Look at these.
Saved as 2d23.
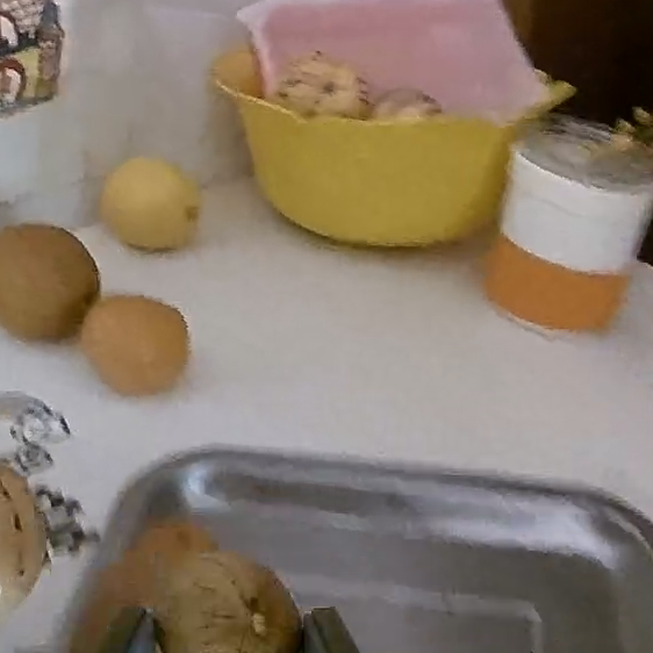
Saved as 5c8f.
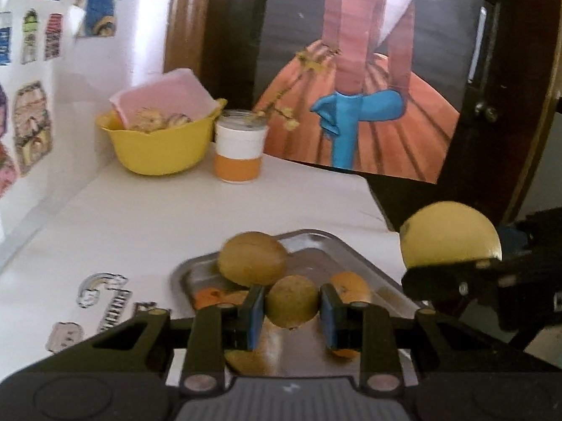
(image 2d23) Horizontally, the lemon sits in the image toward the left.
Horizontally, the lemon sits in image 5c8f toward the right.
